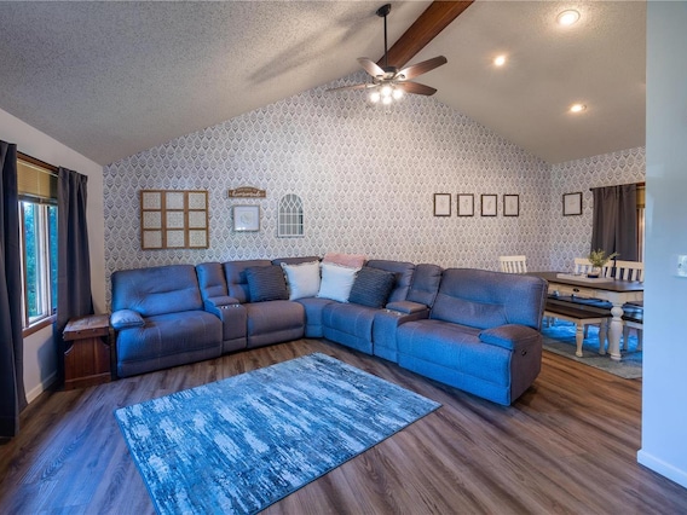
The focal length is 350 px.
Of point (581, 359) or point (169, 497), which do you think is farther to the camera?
point (581, 359)

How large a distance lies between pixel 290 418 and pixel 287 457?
46 centimetres

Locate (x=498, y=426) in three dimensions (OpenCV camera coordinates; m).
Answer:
(1.07, 1.16, 2.47)

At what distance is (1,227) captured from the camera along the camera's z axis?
2.25 metres

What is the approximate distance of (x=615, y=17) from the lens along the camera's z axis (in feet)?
11.8

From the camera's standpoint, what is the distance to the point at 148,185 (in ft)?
14.8

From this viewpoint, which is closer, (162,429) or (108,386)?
(162,429)

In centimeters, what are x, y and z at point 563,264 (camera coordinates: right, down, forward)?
(412, 12, 675)

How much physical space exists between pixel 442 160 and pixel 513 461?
509 centimetres

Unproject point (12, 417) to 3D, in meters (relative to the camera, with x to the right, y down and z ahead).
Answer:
(-2.11, 1.02, 2.22)

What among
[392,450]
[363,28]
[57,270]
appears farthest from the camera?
[363,28]

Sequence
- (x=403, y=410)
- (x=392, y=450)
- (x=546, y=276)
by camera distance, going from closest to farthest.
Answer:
(x=392, y=450) < (x=403, y=410) < (x=546, y=276)

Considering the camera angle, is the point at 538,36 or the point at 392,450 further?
the point at 538,36

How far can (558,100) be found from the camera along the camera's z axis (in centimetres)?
503

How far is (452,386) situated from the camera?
3.08 metres

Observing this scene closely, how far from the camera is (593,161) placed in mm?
6130

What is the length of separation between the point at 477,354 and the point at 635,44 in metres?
3.78

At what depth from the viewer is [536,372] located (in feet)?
9.86

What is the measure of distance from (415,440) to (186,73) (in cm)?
328

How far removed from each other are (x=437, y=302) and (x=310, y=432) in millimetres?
1967

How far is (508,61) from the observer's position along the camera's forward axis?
4.54 metres

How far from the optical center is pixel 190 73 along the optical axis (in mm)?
2936

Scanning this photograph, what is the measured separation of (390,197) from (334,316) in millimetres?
2478
